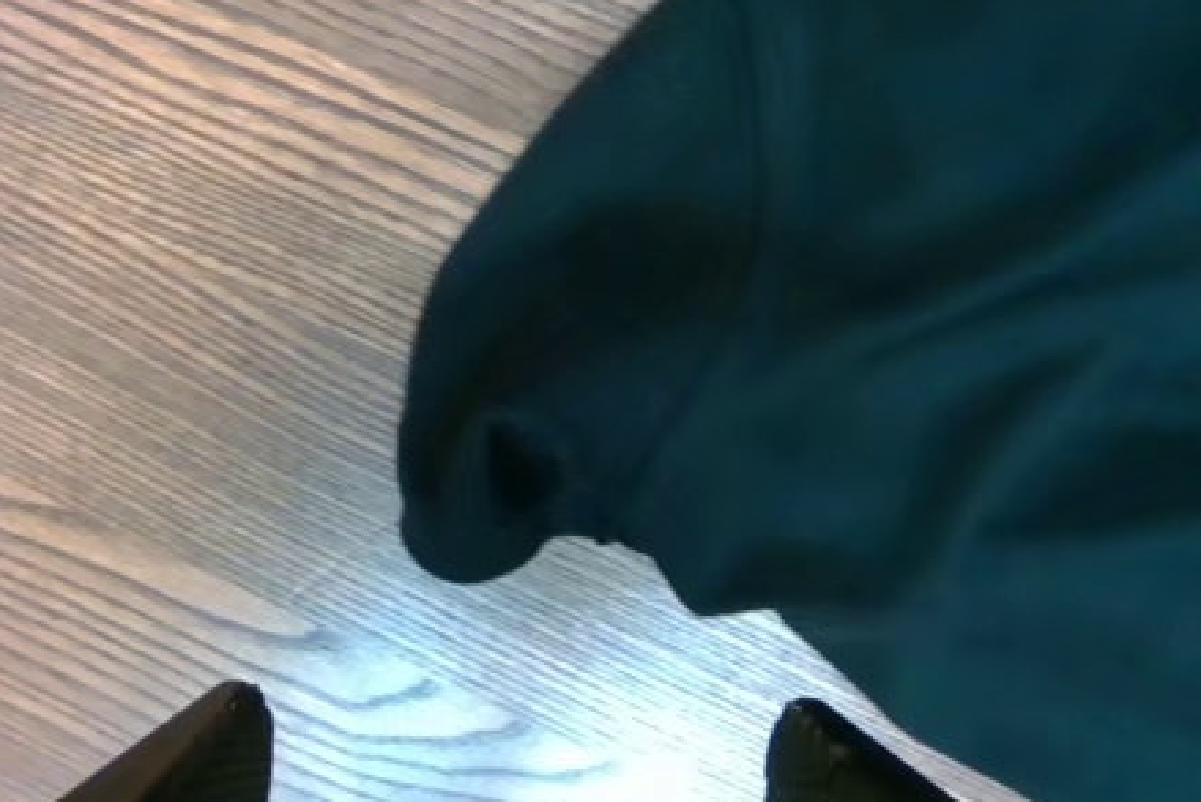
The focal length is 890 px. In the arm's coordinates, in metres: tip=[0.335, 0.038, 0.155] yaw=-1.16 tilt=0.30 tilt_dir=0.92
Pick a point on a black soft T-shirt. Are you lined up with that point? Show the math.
Black soft T-shirt: at (909, 329)
Where the gripper would land: (608, 429)
Gap right in the image ≈ 0.078 m
Gap up in the image ≈ 0.031 m
Image right, in the arm's axes = (cos(yaw), sin(yaw)) = (cos(-1.16), sin(-1.16)) = (0.399, -0.917)
Image up, in the arm's axes = (-sin(yaw), cos(yaw)) = (0.917, 0.399)
Move = gap right · image right + gap up · image up = 0.078 · (0.399, -0.917) + 0.031 · (0.917, 0.399) = (0.060, -0.059) m
Target = tip + move = (0.335, 0.038) + (0.060, -0.059) = (0.395, -0.021) m
Length of the move = √(0.060² + (-0.059)²) = 0.084 m
Lined up (within 0.02 m)? 0.084 ≥ 0.02, so no
